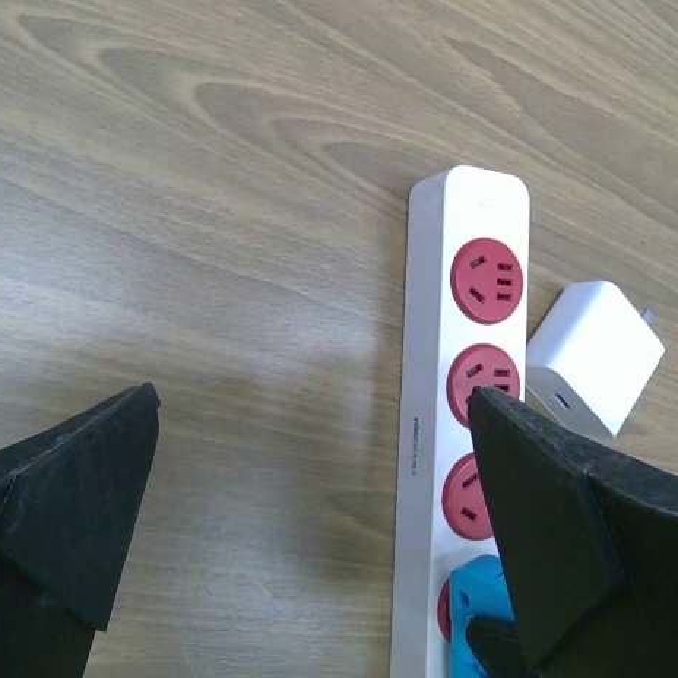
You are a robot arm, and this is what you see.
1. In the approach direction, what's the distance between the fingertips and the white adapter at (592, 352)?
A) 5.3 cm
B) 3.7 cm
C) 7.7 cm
C) 7.7 cm
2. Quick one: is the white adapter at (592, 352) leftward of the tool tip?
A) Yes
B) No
B) No
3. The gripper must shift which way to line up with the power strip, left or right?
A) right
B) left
A) right
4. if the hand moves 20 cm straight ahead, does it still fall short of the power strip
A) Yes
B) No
B) No
